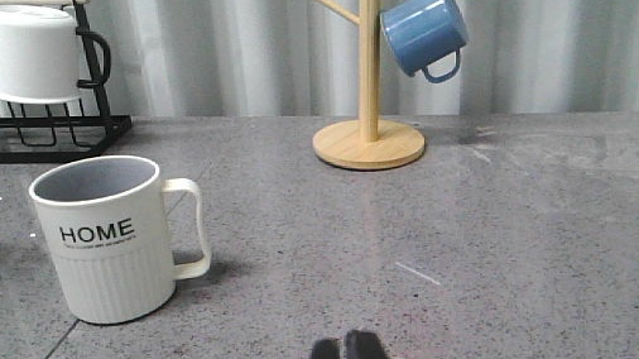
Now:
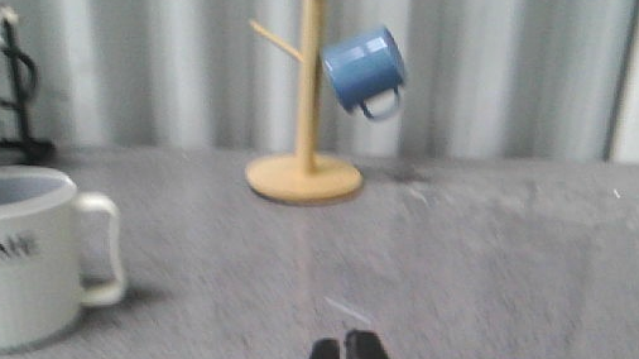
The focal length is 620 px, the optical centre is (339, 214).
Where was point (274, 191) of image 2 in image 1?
[341, 159]
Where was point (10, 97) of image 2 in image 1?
[88, 77]
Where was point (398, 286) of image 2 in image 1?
[466, 254]
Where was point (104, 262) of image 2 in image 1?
[192, 239]
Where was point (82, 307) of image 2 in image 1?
[176, 283]
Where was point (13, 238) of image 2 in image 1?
[111, 222]
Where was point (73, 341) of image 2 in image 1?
[172, 315]
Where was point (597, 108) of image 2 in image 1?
out of view
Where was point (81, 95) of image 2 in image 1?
[152, 69]
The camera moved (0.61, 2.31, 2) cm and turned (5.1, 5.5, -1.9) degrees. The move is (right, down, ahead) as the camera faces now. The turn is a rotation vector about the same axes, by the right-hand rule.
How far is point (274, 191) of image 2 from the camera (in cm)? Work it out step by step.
Match in image 1: (341, 159)
Lens distortion: small
With the camera's turn undone = (341, 159) rotated by (-5.1, -5.5, 1.9) degrees = (282, 213)
Disparity in y = 213 − 191 = 22 px
Pixels from centre = 213 − 214 = -1 px
Depth = (focal length × move down − pixels from centre × move ahead) / disparity = (620 × 2.31 − (-1) × 2) / 22 = (1432.2 − (-2)) / 22 = 1434.2 / 22 = 65.2 cm
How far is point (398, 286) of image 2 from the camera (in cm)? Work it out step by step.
Match in image 1: (466, 254)
Lens distortion: small
With the camera's turn undone = (466, 254) rotated by (-5.1, -5.5, 1.9) degrees = (404, 312)
Disparity in y = 312 − 286 = 26 px
Pixels from centre = 312 − 214 = 98 px
Depth = (focal length × move down − pixels from centre × move ahead) / disparity = (620 × 2.31 − 98 × 2) / 26 = (1432.2 − 196) / 26 = 1236.2 / 26 = 47.5 cm
